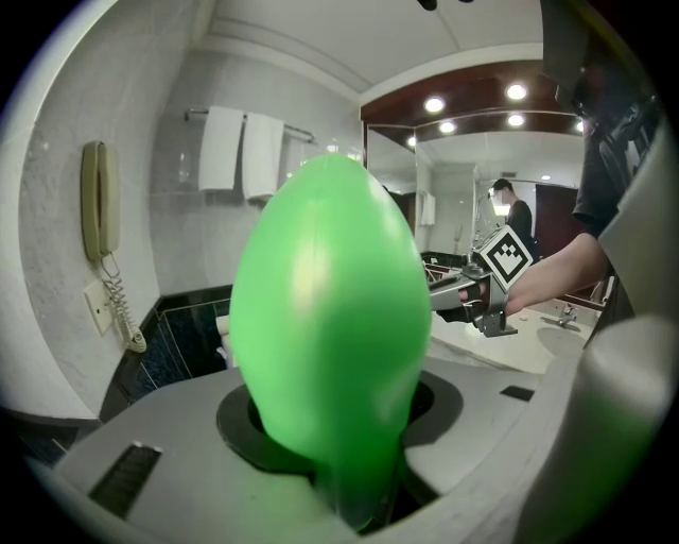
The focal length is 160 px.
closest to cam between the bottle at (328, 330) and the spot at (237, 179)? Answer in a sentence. The nearer to the camera, of the bottle at (328, 330) and the spot at (237, 179), is the bottle at (328, 330).
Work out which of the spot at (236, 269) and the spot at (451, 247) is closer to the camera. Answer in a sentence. Out of the spot at (236, 269) and the spot at (451, 247), closest to the camera is the spot at (236, 269).
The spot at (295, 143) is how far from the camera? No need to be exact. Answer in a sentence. The spot at (295, 143) appears at a camera distance of 0.71 m.
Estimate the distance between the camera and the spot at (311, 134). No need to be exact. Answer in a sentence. The estimated depth of the spot at (311, 134) from the camera is 0.69 m.
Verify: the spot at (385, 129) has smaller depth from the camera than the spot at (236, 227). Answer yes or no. No.
